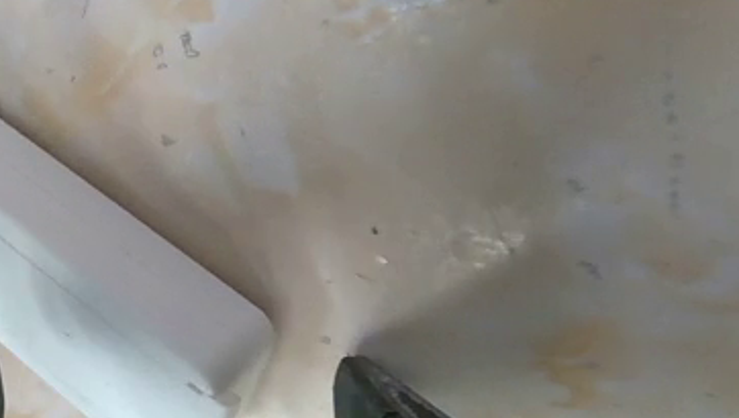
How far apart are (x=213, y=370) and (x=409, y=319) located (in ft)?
0.106

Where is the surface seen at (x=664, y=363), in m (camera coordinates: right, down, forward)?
(0.037, 0.020, 0.123)

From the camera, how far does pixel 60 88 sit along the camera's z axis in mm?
156

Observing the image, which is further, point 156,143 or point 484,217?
point 156,143

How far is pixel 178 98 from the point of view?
143mm

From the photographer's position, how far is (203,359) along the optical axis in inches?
5.56

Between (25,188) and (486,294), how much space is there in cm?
8.3

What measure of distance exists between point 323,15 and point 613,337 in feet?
0.191

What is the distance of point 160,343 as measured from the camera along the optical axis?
141 mm

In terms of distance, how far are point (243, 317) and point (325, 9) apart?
55 mm

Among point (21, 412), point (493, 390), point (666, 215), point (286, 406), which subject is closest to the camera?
point (666, 215)

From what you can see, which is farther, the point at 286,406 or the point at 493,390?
the point at 286,406

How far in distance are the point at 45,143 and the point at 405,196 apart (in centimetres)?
7.7

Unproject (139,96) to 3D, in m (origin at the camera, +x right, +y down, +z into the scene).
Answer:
(-0.039, -0.019, 0.148)

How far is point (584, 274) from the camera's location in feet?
0.404

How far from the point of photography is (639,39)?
0.351 ft

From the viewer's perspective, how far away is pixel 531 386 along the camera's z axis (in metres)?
0.135

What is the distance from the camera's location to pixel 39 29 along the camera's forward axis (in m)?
0.152

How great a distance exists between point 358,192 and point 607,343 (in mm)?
40

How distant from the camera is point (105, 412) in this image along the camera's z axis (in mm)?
157

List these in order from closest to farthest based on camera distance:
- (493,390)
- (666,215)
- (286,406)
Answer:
(666,215)
(493,390)
(286,406)

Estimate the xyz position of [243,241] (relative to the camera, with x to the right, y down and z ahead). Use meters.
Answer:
(-0.022, 0.006, 0.151)
